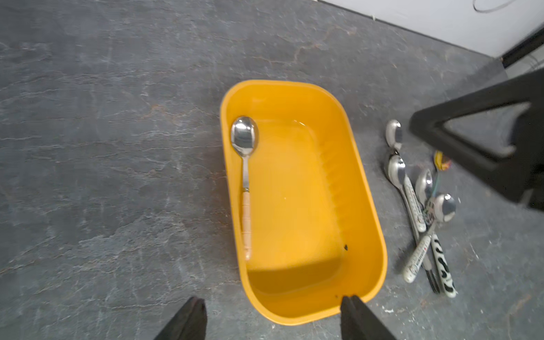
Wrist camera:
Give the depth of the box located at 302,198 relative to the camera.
31.5 cm
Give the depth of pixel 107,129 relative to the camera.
27.3 cm
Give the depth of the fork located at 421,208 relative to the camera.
38.3 cm
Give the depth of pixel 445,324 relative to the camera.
32.5 cm
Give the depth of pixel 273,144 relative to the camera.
32.9 cm
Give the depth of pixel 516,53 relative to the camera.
65.5 cm
